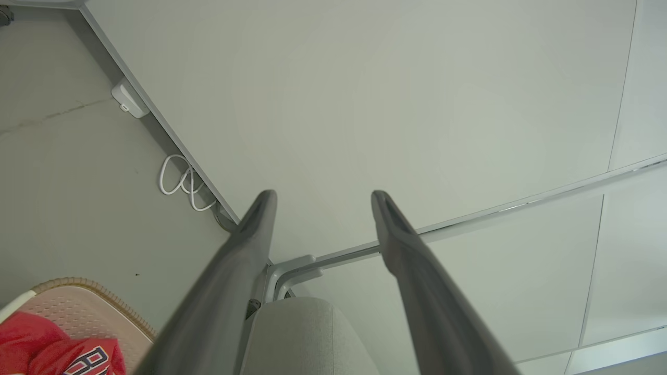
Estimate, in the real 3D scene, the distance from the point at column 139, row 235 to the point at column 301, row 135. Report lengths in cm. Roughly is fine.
47 centimetres
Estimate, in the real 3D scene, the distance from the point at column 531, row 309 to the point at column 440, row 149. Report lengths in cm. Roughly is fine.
98 centimetres
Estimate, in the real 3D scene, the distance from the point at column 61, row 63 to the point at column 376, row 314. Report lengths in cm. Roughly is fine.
134 centimetres
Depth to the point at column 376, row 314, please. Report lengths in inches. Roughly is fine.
45 inches
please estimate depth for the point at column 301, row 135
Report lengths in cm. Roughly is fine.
71 centimetres
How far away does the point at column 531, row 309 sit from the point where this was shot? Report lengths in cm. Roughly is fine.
113 centimetres
